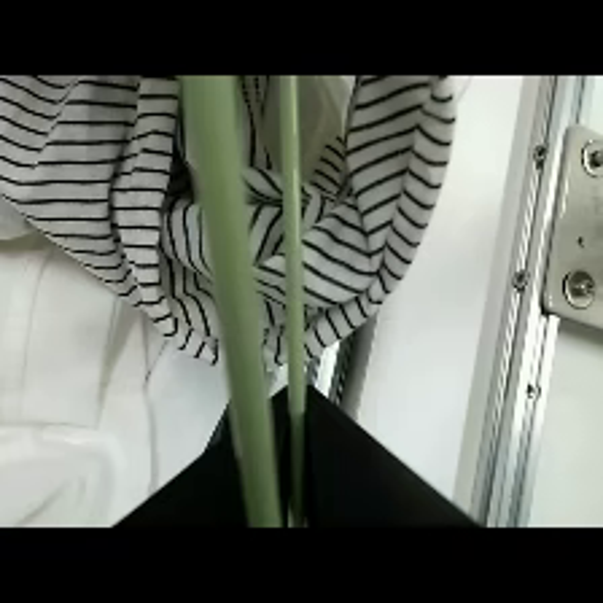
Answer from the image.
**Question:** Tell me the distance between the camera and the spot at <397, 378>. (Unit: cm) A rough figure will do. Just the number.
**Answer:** 30

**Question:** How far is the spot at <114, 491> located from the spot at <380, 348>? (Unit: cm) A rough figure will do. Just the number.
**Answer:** 13

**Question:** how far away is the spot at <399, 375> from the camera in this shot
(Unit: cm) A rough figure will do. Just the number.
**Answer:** 30

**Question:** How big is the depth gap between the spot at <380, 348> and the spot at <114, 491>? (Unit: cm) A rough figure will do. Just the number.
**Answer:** 6

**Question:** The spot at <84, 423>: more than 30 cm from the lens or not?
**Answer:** no

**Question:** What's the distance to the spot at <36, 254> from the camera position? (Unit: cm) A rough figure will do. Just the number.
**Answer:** 23

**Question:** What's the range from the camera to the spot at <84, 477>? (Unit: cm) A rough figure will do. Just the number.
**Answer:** 23

